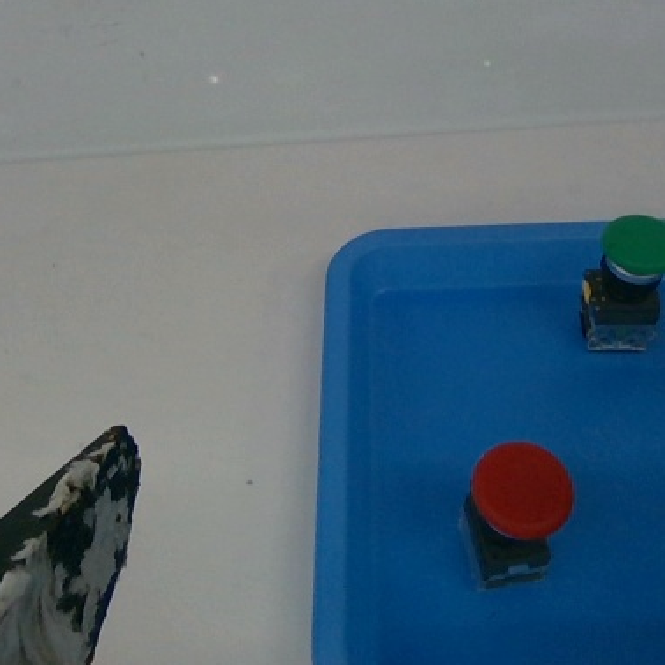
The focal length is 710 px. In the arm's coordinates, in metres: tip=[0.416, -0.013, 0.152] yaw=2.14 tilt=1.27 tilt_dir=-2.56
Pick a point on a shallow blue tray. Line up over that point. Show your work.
Shallow blue tray: at (456, 354)
Going straight down, the gripper lands: below the picture
Gap right in the picture ≈ 0.029 m
Gap up in the picture ≈ 0.188 m
Picture right, in the arm's axes = (cos(yaw), sin(yaw)) = (cos(2.14), sin(2.14)) = (-0.539, 0.842)
Picture up, in the arm's axes = (-sin(yaw), cos(yaw)) = (-0.842, -0.539)
Move = gap right × picture right + gap up × picture up = 0.029 × (-0.539, 0.842) + 0.188 × (-0.842, -0.539) = (-0.174, -0.077) m
Target = tip + move = (0.416, -0.013) + (-0.174, -0.077) = (0.242, -0.090) m
Distance to move = √((-0.174)² + (-0.077)²) = 0.190 m
Lined up to begin with (within 0.02 m)? 0.190 ≥ 0.02, so no
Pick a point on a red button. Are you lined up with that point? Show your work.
Red button: at (523, 495)
Going straight down, the gripper lands: below the picture
Gap right in the picture ≈ 0.040 m
Gap up in the picture ≈ 0.070 m
Picture right, in the arm's axes = (cos(yaw), sin(yaw)) = (cos(2.14), sin(2.14)) = (-0.539, 0.842)
Picture up, in the arm's axes = (-sin(yaw), cos(yaw)) = (-0.842, -0.539)
Move = gap right × picture right + gap up × picture up = 0.040 × (-0.539, 0.842) + 0.070 × (-0.842, -0.539) = (-0.081, -0.004) m
Target = tip + move = (0.416, -0.013) + (-0.081, -0.004) = (0.335, -0.017) m
Distance to move = √((-0.081)² + (-0.004)²) = 0.081 m
Lined up (within 0.02 m)? 0.081 ≥ 0.02, so no
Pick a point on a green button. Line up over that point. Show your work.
Green button: at (641, 243)
Going straight down, the gripper lands: below the picture
Gap right in the picture ≈ 0.116 m
Gap up in the picture ≈ 0.194 m
Picture right, in the arm's axes = (cos(yaw), sin(yaw)) = (cos(2.14), sin(2.14)) = (-0.539, 0.842)
Picture up, in the arm's axes = (-sin(yaw), cos(yaw)) = (-0.842, -0.539)
Move = gap right × picture right + gap up × picture up = 0.116 × (-0.539, 0.842) + 0.194 × (-0.842, -0.539) = (-0.226, -0.007) m
Target = tip + move = (0.416, -0.013) + (-0.226, -0.007) = (0.190, -0.020) m
Distance to move = √((-0.226)² + (-0.007)²) = 0.226 m
Lined up to begin with (within 0.02 m)? 0.226 ≥ 0.02, so no
